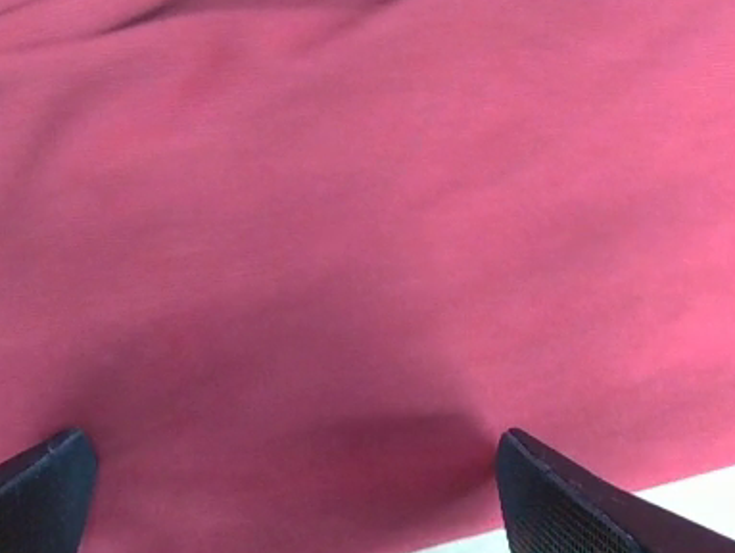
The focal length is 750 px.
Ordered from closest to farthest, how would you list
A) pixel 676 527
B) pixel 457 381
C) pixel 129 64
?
pixel 676 527, pixel 129 64, pixel 457 381

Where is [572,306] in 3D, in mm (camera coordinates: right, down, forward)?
(41, 6, 154)

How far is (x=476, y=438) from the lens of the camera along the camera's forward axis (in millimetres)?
157

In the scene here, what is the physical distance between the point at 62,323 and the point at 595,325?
0.106 meters

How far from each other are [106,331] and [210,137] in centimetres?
4.3

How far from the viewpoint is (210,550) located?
155 millimetres

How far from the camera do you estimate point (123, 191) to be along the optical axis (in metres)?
0.138

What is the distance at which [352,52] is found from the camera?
137mm

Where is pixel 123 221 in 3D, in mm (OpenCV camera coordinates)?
(-46, -10, 139)

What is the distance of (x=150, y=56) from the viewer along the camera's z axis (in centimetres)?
13.2

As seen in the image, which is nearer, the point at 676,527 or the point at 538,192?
the point at 676,527

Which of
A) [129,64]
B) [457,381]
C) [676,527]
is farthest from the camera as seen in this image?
[457,381]

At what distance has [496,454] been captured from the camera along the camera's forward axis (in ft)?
0.521

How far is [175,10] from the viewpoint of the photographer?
0.131 meters

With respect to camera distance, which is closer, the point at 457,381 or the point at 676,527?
the point at 676,527

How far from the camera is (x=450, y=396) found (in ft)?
0.504

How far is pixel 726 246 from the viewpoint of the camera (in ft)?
0.510

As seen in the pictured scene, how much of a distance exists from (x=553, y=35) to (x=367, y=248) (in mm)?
51

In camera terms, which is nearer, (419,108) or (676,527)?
(676,527)

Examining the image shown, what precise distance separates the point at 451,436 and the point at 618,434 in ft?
0.120

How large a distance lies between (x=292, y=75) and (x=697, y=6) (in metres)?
0.074

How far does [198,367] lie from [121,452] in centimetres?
2.4

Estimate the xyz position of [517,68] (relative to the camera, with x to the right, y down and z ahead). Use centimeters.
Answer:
(2.7, -3.7, 14.2)
